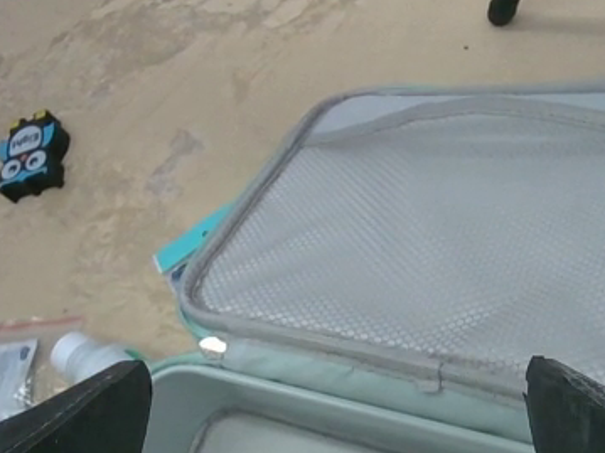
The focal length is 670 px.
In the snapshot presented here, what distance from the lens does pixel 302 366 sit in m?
0.29

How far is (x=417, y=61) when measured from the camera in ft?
1.54

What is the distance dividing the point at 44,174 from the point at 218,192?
146mm

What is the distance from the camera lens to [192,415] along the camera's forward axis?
362 mm

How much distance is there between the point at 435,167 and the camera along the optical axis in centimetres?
36.7

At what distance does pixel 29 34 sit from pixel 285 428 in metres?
0.47

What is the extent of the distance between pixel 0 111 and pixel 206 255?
342mm

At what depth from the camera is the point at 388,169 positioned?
37.7 centimetres

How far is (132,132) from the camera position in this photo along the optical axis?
533mm

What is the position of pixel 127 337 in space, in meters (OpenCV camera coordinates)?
(-0.115, 0.074, 0.439)

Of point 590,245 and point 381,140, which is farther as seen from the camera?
point 381,140

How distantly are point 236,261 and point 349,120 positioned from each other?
133 millimetres

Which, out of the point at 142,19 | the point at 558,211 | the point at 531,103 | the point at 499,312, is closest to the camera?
the point at 499,312

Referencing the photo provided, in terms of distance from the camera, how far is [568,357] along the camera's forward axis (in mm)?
253

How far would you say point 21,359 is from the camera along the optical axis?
17.75 inches

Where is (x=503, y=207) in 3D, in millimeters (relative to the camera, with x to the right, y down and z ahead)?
(100, -9, 328)

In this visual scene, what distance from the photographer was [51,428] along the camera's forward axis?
10.1cm

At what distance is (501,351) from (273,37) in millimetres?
346

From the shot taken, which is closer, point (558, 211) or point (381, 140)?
point (558, 211)

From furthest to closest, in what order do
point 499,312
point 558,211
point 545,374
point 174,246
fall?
point 174,246, point 558,211, point 499,312, point 545,374

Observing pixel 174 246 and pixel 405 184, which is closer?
pixel 405 184

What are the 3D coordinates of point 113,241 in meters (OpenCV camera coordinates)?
(-0.135, 0.012, 0.484)

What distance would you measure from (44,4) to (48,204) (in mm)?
242
